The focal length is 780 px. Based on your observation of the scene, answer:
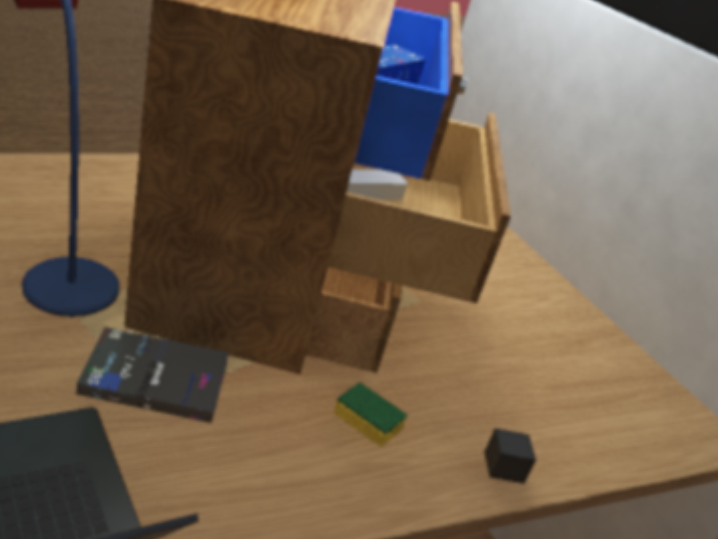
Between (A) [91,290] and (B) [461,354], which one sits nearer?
(A) [91,290]

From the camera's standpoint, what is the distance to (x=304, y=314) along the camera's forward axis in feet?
3.764

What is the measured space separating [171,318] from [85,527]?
15.03 inches

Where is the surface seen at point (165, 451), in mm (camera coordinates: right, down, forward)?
(-254, 241, 1008)

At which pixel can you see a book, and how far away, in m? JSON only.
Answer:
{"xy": [153, 375], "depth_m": 1.091}

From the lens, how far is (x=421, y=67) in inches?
48.87

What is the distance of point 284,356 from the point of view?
119.1 cm

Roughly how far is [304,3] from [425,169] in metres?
0.275

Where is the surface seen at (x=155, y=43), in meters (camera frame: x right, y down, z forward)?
(-0.254, -0.285, 0.958)

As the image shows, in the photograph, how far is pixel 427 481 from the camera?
1085mm

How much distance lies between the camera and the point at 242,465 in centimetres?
102.3

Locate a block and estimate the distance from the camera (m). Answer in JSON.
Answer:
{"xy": [377, 184], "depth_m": 1.327}

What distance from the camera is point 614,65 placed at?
152.4 centimetres

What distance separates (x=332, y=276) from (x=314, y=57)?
1.789 feet

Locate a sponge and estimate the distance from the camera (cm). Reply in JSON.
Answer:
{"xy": [371, 413], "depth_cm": 112.4}

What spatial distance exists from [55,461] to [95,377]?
15.4 centimetres

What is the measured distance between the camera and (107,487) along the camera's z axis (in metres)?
0.921

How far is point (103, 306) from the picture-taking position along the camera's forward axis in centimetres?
120.6
